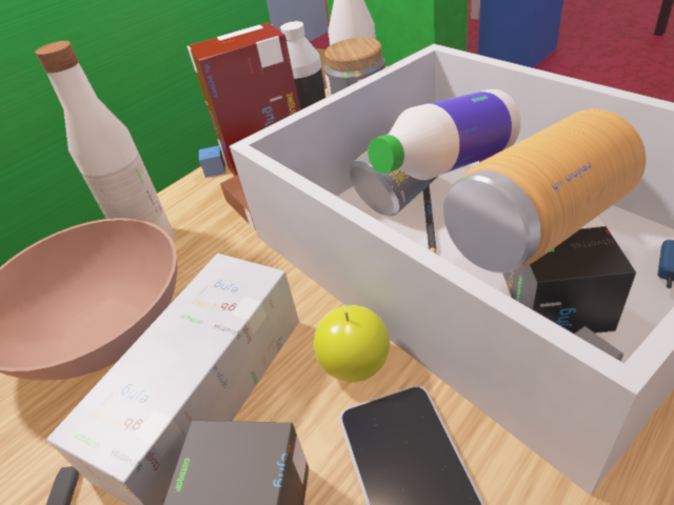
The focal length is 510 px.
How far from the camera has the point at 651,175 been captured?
1.616 feet

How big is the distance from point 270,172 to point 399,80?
0.764 feet

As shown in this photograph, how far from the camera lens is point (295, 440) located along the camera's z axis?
338 millimetres

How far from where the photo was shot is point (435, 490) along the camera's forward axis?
13.54 inches

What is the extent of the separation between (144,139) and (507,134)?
0.685 meters

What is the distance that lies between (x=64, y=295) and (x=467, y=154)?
428 millimetres

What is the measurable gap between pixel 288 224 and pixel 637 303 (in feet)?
1.052

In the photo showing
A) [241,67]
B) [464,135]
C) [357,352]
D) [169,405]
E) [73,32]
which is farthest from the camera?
[73,32]

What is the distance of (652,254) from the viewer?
1.585 ft

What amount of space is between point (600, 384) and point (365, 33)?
1.706ft

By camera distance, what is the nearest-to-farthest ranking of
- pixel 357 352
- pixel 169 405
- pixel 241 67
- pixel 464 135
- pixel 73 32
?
pixel 169 405 < pixel 357 352 < pixel 464 135 < pixel 241 67 < pixel 73 32

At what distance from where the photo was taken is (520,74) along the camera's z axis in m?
0.545

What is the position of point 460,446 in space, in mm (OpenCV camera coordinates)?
(90, 142, 373)

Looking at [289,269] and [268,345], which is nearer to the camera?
[268,345]

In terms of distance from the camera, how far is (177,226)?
0.624 meters

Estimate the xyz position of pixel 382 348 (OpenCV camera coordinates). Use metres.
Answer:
(0.036, 0.075, 0.400)

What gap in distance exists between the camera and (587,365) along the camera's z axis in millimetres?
274

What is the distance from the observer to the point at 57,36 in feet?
2.489

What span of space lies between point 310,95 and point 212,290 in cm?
38.4

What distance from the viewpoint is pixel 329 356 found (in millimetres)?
396

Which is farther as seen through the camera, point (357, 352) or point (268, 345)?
point (268, 345)

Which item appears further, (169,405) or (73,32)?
(73,32)

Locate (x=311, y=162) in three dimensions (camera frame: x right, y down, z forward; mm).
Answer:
(-29, -100, 570)
